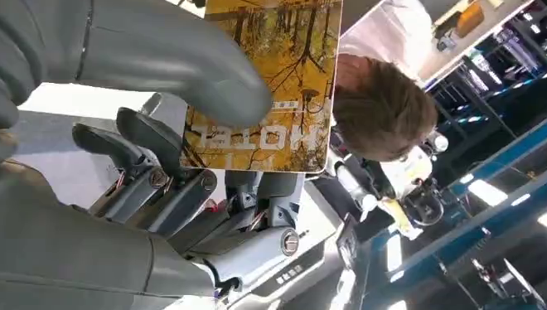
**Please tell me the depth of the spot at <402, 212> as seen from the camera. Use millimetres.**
It's roughly 1977 millimetres from the lens.

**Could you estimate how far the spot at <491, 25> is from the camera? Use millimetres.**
Approximately 2358 millimetres.

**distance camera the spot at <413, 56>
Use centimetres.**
Approximately 90.0 centimetres.

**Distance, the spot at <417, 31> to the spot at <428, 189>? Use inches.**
Around 53.4 inches, point to point.

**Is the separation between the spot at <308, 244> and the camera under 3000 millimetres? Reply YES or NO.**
NO.

